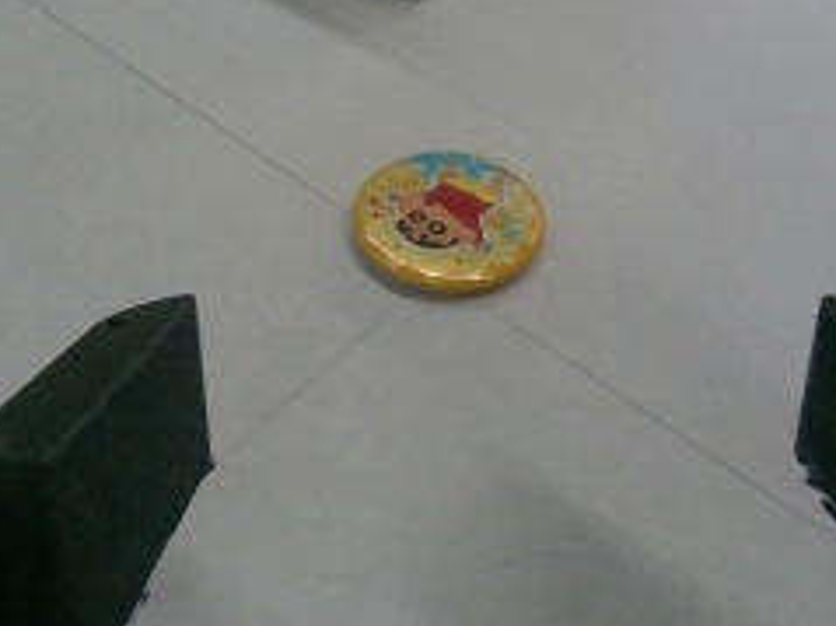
Input: Give me the signed offset of the round sticker from the camera along each of the axes x right, y down, z forward, in centimeters.
Output: (0.3, -1.8, 17.1)
